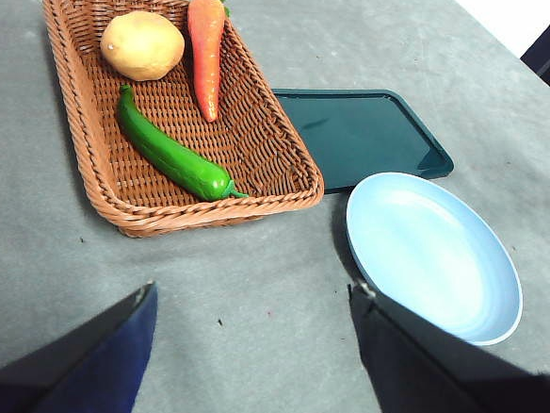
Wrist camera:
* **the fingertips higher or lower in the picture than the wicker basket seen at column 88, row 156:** lower
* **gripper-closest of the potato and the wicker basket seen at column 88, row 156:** wicker basket
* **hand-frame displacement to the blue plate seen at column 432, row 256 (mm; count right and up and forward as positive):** 187, -133, 292
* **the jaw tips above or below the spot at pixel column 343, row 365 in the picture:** above
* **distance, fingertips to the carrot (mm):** 373
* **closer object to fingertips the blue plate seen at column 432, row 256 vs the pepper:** pepper
